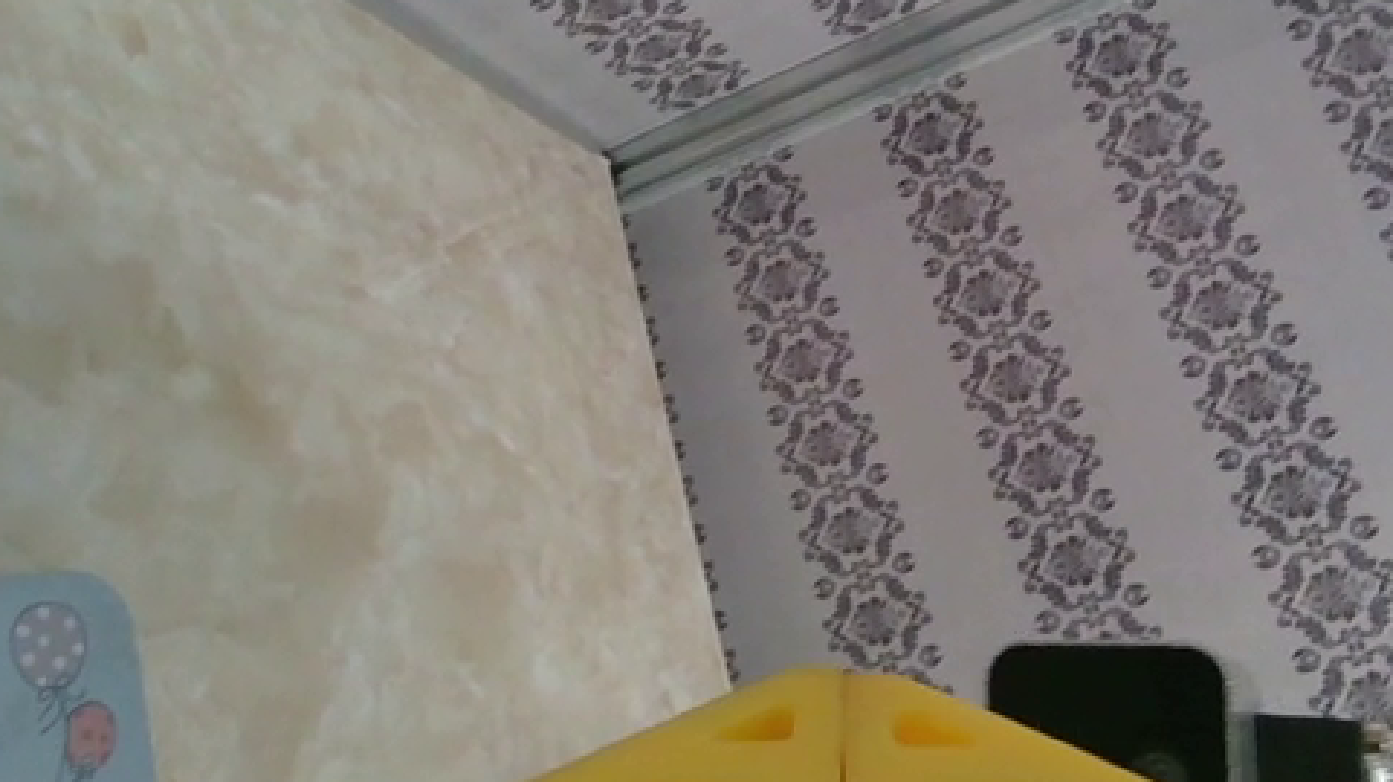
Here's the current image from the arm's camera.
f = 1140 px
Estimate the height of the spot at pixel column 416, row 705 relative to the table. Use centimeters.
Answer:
0.0 cm
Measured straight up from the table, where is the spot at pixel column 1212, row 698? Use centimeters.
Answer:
28.1 cm
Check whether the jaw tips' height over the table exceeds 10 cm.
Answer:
yes
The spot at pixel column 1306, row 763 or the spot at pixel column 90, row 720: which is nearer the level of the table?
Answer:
the spot at pixel column 90, row 720
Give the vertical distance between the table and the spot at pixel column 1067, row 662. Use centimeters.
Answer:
26.0 cm
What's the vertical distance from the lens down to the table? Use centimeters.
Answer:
29.2 cm
